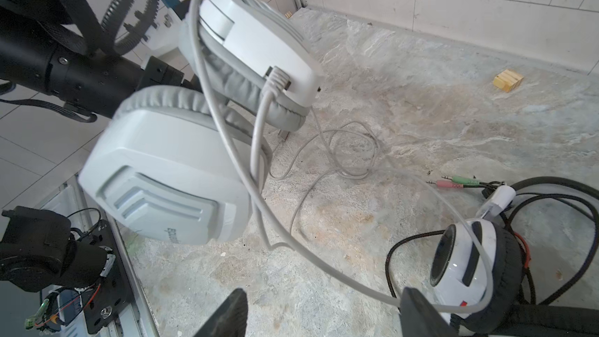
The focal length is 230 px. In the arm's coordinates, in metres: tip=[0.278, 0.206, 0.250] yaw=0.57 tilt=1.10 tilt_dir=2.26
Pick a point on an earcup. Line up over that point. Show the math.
Earcup: pixel (573, 325)
Where the gripper would land: (367, 332)
Gap right in the image ≈ 0.156 m
Gap up in the image ≈ -0.004 m
Image right, in the arm's axes = (cos(yaw), sin(yaw)) = (cos(0.57), sin(0.57)) = (0.842, 0.540)
Image up, in the arm's axes = (-sin(yaw), cos(yaw)) = (-0.540, 0.842)
Move = gap right * image right + gap up * image up = 0.156 * (0.842, 0.540) + (-0.004) * (-0.540, 0.842) = (0.134, 0.081) m
Target = tip + move = (0.278, 0.206) + (0.134, 0.081) = (0.412, 0.287) m
Distance to move = sqrt(0.134^2 + 0.081^2) = 0.157 m
Lined up before moving (within 0.02 m)? 0.157 >= 0.02, so no
